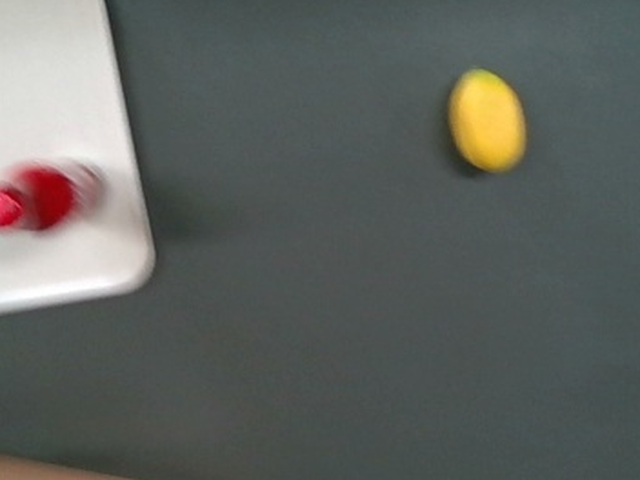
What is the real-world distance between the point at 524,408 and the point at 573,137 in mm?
255

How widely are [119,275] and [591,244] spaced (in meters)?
0.423

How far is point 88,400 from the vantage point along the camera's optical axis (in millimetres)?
613

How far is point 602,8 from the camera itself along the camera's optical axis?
0.608 meters

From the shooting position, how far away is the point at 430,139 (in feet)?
2.002

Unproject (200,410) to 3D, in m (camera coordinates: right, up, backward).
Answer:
(-0.106, -0.153, -0.623)

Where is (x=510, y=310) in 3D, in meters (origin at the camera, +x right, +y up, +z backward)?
(0.175, -0.065, -0.637)

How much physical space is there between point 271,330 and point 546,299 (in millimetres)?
253

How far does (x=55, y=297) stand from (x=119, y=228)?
0.081 meters

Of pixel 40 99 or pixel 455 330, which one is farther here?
pixel 455 330

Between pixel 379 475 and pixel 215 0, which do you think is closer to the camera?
pixel 215 0

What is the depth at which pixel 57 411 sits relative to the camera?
2.007ft

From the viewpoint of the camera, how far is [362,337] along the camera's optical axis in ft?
2.060

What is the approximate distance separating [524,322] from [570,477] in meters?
0.167

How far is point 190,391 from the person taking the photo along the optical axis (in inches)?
24.40

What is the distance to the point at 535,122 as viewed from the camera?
2.022ft

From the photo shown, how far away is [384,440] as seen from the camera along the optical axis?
2.108 feet

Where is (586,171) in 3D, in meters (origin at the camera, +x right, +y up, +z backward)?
(0.239, 0.061, -0.626)

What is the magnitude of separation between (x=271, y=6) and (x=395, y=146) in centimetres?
15.4

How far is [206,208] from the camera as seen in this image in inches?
23.66
